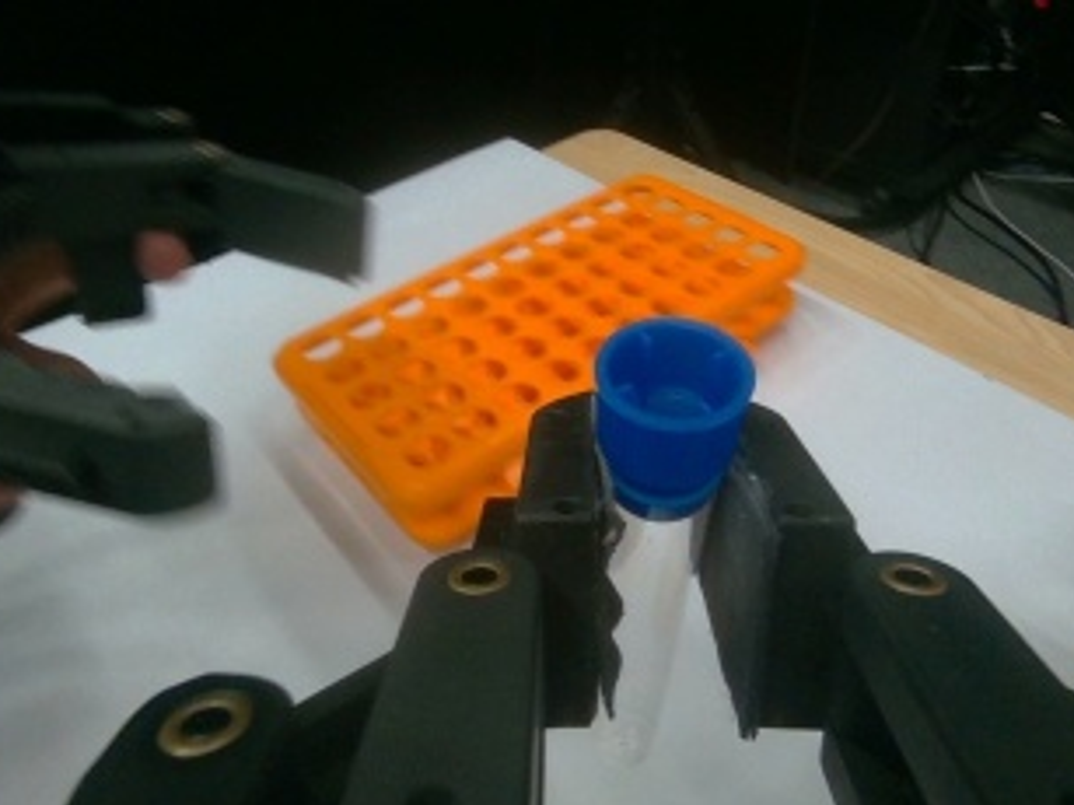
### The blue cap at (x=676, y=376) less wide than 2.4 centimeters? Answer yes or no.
Yes.

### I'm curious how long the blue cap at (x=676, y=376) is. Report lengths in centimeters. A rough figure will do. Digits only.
2

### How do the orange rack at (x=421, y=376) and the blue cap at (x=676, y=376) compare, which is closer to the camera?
blue cap

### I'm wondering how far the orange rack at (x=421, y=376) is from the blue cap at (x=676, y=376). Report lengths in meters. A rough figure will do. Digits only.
0.27

